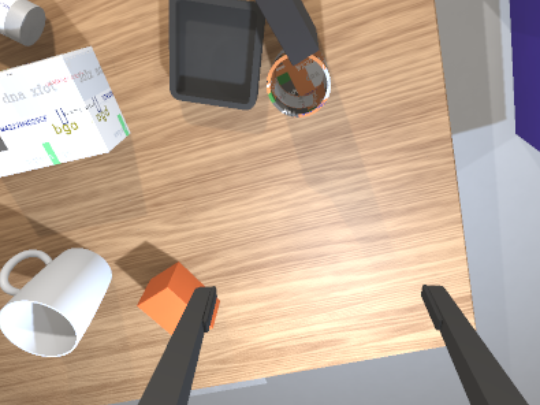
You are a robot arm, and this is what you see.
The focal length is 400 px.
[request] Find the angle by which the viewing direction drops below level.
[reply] 60°.
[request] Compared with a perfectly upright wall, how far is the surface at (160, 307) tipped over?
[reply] 90°.
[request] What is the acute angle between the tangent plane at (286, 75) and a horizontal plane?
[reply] 1°.
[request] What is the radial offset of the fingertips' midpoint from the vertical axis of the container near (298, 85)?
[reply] 2 cm.
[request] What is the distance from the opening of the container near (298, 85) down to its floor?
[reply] 7 cm.
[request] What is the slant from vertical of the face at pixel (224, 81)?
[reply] 90°.
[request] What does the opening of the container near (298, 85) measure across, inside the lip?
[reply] 6 cm.
